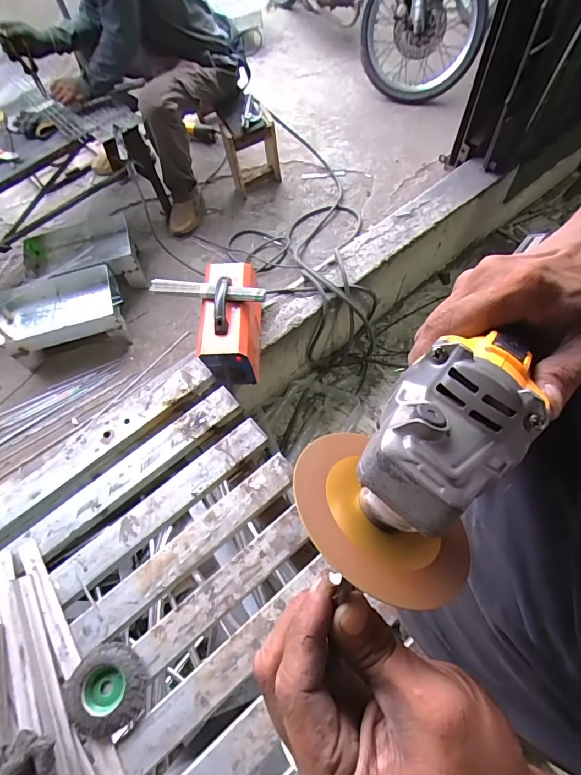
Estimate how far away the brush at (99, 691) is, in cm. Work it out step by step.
Edges: (69, 721), (143, 661)
Actual size parallel to the image plane ≈ 11.8 cm
Apparent size = √((143 - 69)² + (721 - 661)²) = 95 px
Focal length ≈ 430 px
Distance from the camera = focal length × actual size / apparent size = 430 × 11.8 / 95 = 53.4 cm
